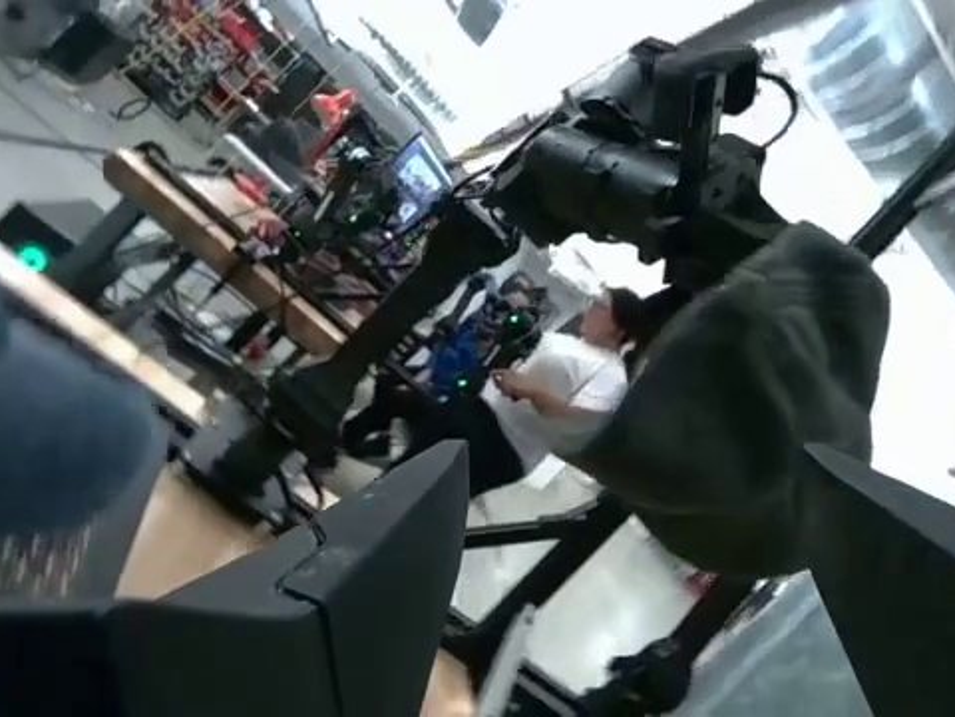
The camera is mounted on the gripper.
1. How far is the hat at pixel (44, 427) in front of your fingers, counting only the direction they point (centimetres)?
About 15.6 centimetres, forward only.
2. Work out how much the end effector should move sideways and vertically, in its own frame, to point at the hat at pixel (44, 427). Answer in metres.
Go 0.240 metres to the left and 0.066 metres down.
